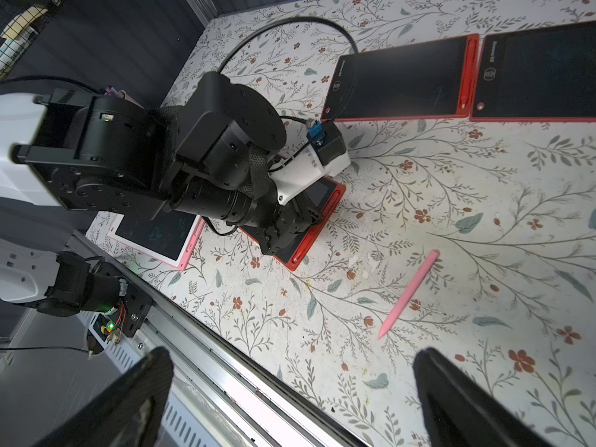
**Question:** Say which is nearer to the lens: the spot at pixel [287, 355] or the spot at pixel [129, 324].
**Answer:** Looking at the spot at pixel [287, 355] and the spot at pixel [129, 324], the camera sits closer to the spot at pixel [287, 355].

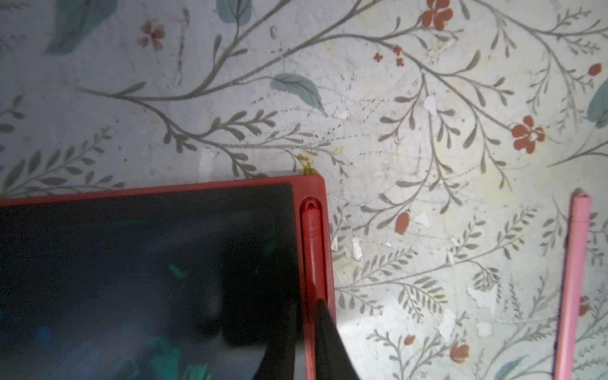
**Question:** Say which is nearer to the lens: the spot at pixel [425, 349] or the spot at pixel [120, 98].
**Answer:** Looking at the spot at pixel [425, 349] and the spot at pixel [120, 98], the camera sits closer to the spot at pixel [120, 98].

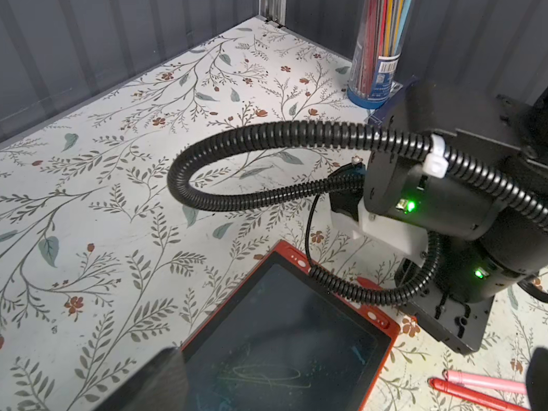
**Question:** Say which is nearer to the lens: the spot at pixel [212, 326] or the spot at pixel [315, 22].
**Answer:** Looking at the spot at pixel [212, 326] and the spot at pixel [315, 22], the camera sits closer to the spot at pixel [212, 326].

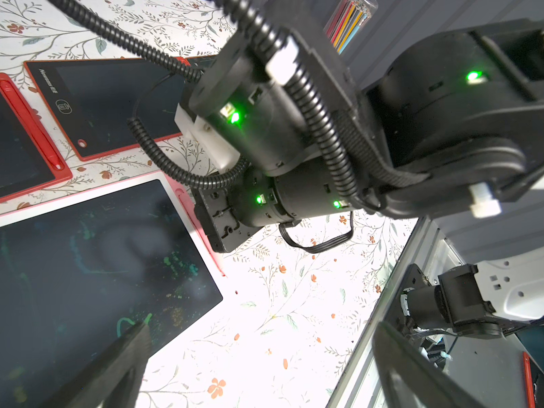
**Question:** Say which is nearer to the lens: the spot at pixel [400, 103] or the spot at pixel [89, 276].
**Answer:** Looking at the spot at pixel [400, 103] and the spot at pixel [89, 276], the camera sits closer to the spot at pixel [400, 103].

